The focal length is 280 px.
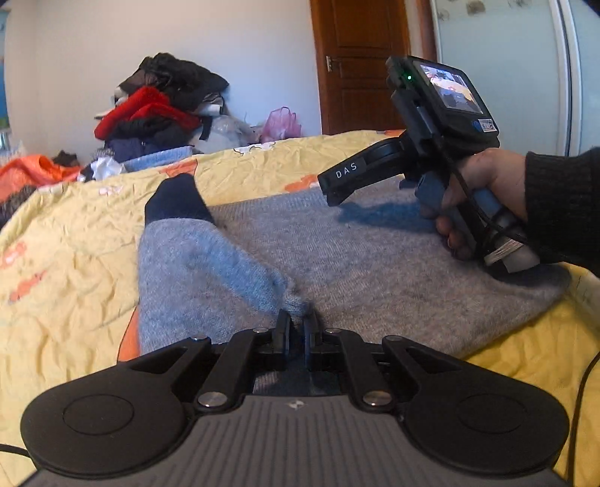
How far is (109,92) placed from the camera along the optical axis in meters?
1.75

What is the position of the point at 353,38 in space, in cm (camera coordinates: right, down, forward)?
(48.2, -176.9, 182.7)

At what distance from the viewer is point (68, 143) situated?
1863 mm

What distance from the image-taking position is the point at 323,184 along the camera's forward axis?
0.24m

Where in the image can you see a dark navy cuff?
(176, 199)

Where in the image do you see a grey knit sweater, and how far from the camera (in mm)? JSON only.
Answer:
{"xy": [375, 255], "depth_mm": 210}

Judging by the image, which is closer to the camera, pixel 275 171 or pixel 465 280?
pixel 465 280

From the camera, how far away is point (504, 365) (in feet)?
0.39

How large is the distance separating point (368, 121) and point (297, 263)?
2.38 metres

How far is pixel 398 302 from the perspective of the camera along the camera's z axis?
0.17m

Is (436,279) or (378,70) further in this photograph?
(378,70)

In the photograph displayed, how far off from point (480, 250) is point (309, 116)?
229.0 cm

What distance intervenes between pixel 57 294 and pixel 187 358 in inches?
10.06

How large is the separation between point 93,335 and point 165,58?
2.02 m

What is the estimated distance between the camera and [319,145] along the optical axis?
0.59m

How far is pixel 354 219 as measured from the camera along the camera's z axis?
0.864 ft

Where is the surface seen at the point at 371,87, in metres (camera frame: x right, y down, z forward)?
(0.658, -1.397, 2.069)

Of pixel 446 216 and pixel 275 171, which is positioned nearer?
pixel 446 216

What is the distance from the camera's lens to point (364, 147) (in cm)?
57.1

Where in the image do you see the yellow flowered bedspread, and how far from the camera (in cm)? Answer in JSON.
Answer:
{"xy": [68, 270], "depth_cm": 25.0}
